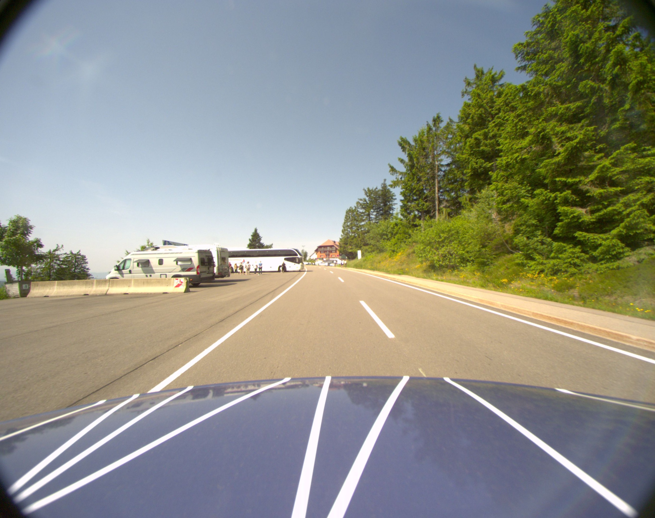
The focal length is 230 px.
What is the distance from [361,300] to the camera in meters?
9.20

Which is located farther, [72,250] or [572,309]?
[72,250]

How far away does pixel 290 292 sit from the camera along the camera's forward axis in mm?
12256

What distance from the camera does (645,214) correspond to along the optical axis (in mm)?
8465

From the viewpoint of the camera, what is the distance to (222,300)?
10431mm

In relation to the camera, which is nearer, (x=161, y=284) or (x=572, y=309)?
(x=572, y=309)

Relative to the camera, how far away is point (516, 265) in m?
12.3

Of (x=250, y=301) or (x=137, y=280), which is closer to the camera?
(x=250, y=301)

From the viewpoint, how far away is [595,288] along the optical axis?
791cm

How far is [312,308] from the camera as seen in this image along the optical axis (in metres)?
8.05

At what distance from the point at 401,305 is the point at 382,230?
31884 mm

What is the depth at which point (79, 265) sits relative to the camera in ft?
227

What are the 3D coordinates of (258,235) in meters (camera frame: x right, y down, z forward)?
(-20.28, -7.67, 66.73)

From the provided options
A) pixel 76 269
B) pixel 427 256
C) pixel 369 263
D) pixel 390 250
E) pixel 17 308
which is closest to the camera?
pixel 17 308

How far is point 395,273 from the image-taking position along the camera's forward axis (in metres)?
24.5

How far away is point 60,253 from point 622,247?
10107 cm

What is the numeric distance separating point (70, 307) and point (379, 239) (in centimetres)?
3645

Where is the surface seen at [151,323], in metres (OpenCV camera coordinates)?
(-5.09, 1.78, 6.62)

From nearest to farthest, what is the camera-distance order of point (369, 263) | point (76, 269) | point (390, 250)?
point (390, 250) → point (369, 263) → point (76, 269)

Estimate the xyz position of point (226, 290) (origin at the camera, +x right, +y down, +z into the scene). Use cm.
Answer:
(-617, 174, 1385)

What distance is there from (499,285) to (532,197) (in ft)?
15.4

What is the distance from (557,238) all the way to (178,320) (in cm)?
1652

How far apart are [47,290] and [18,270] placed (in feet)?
15.8
